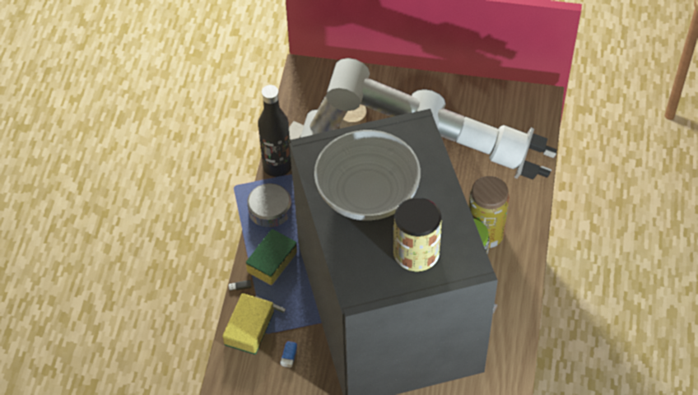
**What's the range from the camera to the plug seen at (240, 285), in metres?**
2.53 m

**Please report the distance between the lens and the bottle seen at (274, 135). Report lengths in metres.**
2.57 m

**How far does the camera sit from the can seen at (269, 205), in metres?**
2.60 m

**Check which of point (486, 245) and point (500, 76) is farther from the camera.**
point (500, 76)

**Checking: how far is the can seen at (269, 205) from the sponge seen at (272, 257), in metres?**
0.12 m

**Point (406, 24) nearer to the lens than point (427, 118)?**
no

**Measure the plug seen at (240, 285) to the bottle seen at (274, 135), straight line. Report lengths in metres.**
0.29 m

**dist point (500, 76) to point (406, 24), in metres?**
0.24 m

